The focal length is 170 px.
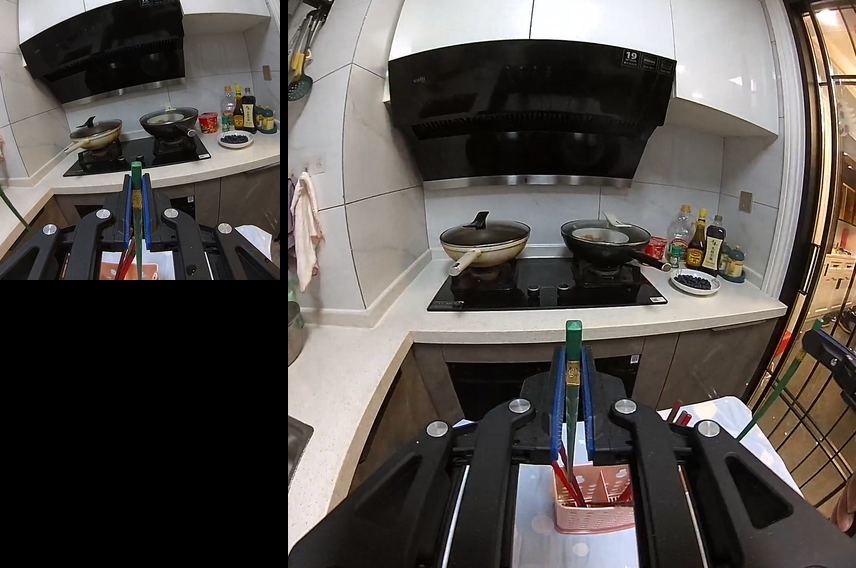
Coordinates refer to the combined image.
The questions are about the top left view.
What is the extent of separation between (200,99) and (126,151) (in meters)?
0.610

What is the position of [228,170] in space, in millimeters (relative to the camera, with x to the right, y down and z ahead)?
(361, 126, 633)

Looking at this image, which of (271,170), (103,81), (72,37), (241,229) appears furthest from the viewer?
(103,81)

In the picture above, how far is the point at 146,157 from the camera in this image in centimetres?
89.2

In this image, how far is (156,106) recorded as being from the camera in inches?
45.95

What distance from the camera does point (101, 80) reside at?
1.033m

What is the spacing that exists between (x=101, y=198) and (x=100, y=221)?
2.411 ft

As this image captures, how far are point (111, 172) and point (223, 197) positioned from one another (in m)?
0.538

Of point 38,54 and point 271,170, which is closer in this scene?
point 271,170

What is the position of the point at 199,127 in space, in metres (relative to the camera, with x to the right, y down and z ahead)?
(0.405, -0.082, 1.127)

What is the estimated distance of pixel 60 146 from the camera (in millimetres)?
1122

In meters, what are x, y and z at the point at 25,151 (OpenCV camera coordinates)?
(-0.613, 0.064, 0.779)

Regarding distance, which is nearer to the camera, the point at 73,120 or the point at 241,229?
the point at 241,229

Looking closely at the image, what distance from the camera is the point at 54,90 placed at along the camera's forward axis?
3.462ft

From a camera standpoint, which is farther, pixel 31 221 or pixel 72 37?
pixel 72 37

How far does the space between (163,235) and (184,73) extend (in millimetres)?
1063

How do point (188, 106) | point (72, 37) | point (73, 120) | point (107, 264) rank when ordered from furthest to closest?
point (73, 120), point (188, 106), point (72, 37), point (107, 264)

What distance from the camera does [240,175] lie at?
645 mm

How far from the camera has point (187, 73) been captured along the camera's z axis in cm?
107.4

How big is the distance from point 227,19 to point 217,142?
0.694 meters

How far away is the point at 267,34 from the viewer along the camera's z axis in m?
0.645

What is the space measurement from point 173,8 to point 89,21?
0.402m

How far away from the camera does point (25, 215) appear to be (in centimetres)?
54.9
